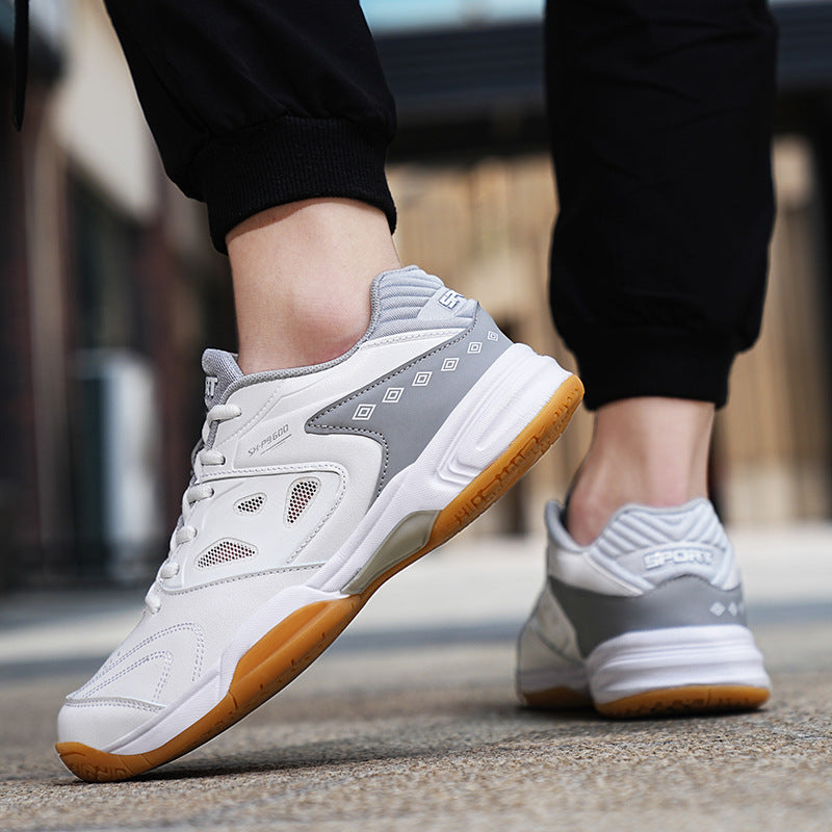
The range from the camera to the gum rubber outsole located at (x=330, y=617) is 0.747 m.
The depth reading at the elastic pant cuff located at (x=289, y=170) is 0.759 m.
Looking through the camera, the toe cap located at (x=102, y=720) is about 0.741 m away.
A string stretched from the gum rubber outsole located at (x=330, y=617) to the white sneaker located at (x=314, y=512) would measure 0.048 m.
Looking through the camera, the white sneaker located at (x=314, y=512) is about 0.765 m away.
